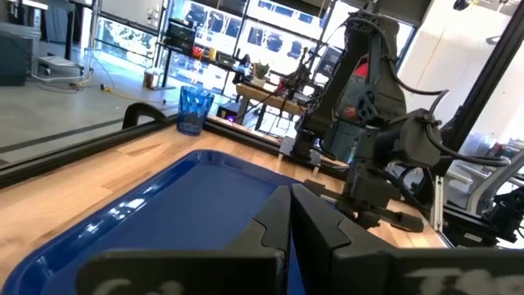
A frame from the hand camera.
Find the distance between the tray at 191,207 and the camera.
0.414 m

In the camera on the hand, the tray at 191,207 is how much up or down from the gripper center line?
down by 0.170 m

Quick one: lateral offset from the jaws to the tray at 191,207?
left by 0.125 m

